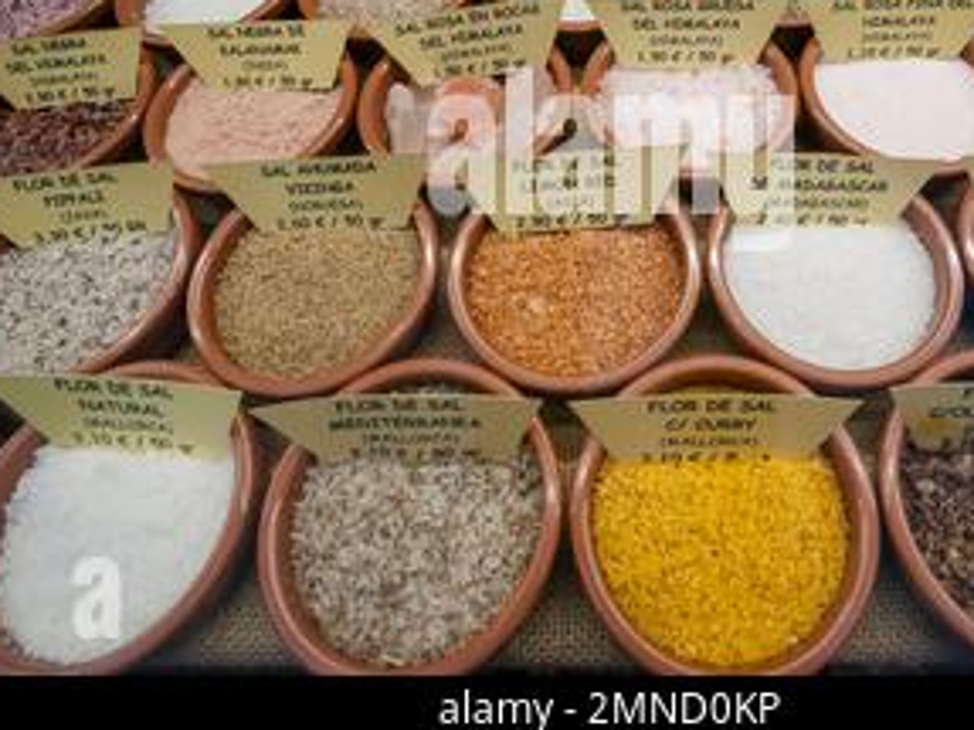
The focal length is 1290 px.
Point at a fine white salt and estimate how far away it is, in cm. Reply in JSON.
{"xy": [103, 531], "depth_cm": 61.6}
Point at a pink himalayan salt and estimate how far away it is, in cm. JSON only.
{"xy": [242, 127], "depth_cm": 75.0}
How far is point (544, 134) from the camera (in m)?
0.71
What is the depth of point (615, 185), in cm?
69.3
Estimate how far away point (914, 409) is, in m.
0.60
